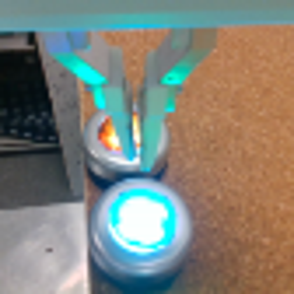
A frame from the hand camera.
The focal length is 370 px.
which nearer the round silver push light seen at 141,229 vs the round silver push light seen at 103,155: The round silver push light seen at 141,229.
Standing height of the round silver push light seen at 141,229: 4.3 centimetres.
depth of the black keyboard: 185.7 centimetres.
